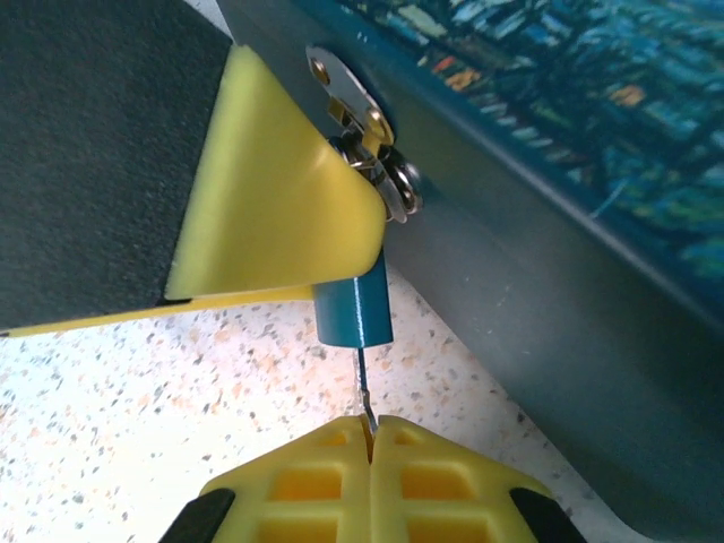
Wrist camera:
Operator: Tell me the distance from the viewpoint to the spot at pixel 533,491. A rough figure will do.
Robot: 6 cm
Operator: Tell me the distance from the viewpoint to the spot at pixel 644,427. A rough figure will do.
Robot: 6 cm
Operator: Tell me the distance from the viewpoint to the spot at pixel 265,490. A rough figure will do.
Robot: 6 cm
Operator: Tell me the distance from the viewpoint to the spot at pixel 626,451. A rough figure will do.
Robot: 7 cm
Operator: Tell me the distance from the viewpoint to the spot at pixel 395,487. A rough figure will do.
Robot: 6 cm
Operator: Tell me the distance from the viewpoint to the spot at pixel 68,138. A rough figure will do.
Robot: 5 cm
